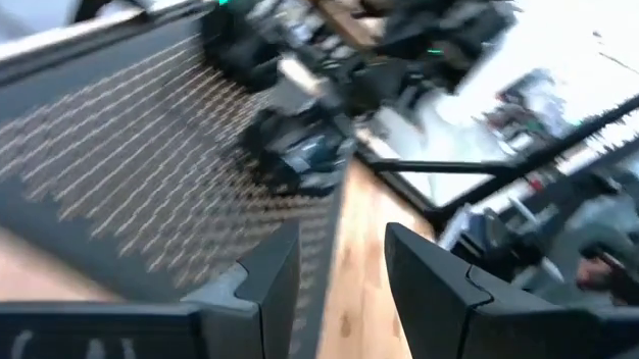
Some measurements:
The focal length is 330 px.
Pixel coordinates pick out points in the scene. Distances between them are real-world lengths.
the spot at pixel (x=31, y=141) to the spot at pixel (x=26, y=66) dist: 25.3 centimeters
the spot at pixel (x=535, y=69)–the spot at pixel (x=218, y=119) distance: 473.6 centimeters
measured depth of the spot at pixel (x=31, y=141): 16.4 centimeters
